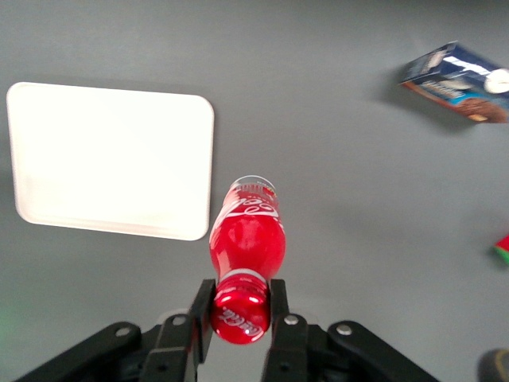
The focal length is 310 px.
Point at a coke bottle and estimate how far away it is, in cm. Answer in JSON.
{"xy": [247, 234], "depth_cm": 19.3}
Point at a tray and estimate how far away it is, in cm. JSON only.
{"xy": [110, 159], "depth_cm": 56.7}
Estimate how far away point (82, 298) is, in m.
0.628
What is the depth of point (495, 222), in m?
0.556
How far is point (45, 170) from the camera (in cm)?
57.7
